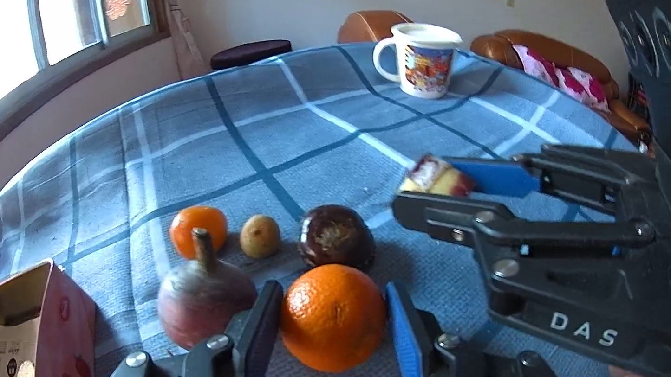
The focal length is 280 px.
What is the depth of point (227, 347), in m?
0.073
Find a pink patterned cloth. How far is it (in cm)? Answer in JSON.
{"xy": [559, 76], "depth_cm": 155.4}
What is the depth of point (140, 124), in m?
0.274
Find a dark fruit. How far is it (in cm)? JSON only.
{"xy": [335, 235], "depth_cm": 15.2}
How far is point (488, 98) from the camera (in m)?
0.341
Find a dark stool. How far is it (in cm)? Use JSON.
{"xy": [247, 54], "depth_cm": 163.0}
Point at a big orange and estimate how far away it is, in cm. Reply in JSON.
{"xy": [332, 315], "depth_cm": 9.8}
